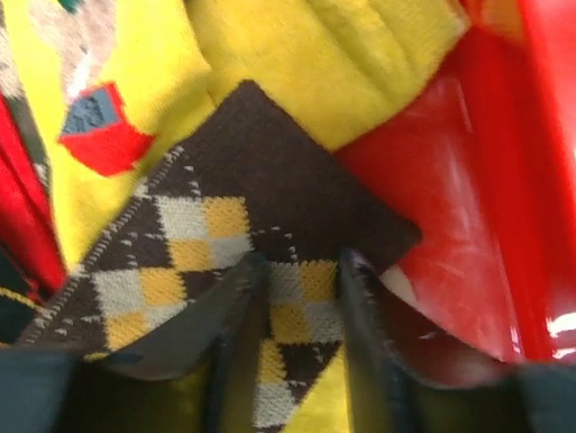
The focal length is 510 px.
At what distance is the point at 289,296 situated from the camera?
0.14 metres

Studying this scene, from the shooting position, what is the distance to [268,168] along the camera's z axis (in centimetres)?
13.0

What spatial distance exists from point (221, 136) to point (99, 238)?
0.04 m

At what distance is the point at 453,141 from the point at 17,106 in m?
0.13

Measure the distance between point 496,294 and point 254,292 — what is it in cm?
7.4

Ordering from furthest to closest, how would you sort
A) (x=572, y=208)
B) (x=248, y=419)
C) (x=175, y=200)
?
1. (x=175, y=200)
2. (x=248, y=419)
3. (x=572, y=208)

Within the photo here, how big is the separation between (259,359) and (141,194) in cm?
5.0

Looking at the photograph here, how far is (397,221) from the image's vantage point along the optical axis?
139 millimetres

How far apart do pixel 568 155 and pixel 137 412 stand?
2.37 inches

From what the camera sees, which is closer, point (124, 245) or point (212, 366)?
point (212, 366)

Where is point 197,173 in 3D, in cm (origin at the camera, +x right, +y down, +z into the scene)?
(-2.3, -1.1, 12.8)

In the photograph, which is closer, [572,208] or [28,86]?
[572,208]

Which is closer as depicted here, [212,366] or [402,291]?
[212,366]

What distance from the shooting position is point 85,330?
136 millimetres

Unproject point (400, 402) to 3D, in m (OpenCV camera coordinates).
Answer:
(0.011, 0.019, 0.052)

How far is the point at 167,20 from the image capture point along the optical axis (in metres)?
0.11

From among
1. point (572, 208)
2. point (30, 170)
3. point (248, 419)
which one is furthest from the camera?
point (30, 170)

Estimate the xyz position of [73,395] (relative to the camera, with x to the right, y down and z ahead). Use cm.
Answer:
(-1.5, 1.3, 3.7)

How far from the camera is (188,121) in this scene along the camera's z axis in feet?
0.41

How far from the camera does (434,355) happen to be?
75mm

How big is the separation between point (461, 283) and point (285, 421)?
64 millimetres

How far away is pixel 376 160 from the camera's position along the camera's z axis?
0.465ft

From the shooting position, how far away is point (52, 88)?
0.14 meters
